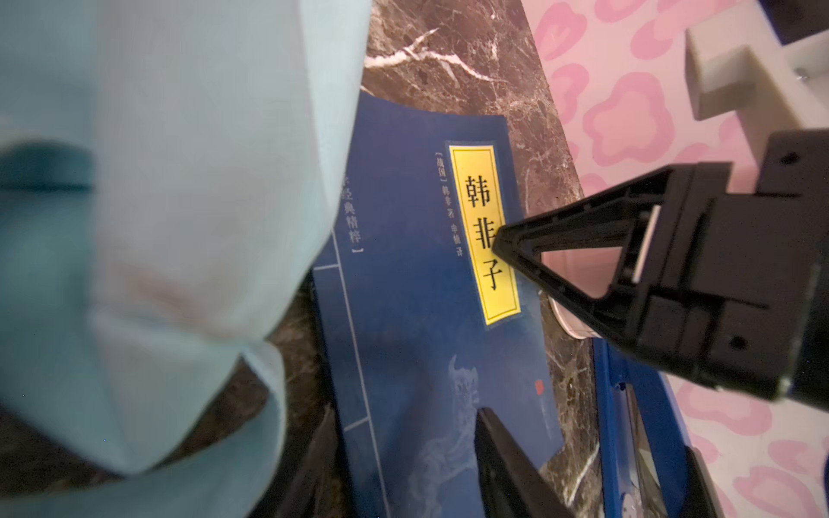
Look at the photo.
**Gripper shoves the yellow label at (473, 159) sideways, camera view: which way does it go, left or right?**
right

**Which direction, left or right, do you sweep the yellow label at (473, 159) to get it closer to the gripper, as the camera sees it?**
left

